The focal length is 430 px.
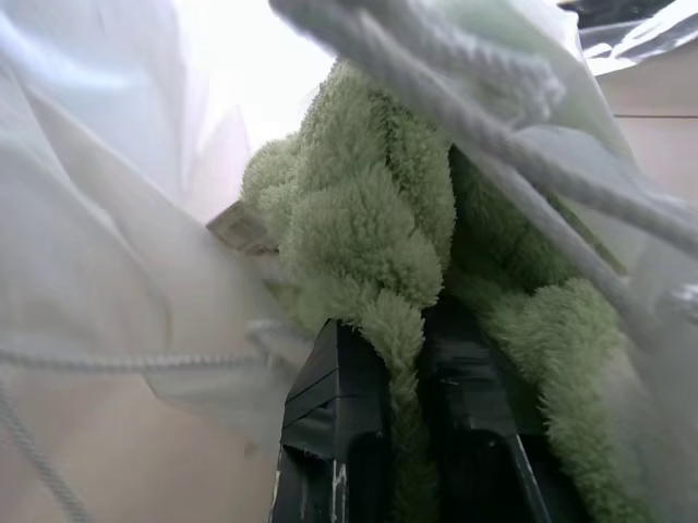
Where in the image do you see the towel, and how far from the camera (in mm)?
(360, 218), 69 mm

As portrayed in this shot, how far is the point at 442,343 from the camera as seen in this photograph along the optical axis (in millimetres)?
66

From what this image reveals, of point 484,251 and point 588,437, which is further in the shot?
point 484,251

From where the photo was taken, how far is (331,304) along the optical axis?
7.2 cm

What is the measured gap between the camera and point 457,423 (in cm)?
5.6

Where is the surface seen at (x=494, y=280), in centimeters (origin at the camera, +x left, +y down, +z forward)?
(-3.0, 0.3, 8.3)

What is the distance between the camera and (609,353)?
0.07 meters

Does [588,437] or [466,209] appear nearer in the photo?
[588,437]

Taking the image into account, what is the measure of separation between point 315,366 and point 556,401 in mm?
36

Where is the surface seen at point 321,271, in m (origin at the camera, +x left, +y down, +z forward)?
(0.003, 0.001, 0.074)

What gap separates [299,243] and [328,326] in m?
0.02

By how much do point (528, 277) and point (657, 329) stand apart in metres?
0.02

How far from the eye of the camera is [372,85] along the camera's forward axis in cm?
7.1

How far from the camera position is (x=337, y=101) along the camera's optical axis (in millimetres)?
74

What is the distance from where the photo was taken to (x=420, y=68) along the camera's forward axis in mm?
70

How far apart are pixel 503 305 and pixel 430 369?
23 mm

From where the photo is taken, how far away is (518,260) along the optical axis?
0.261 ft
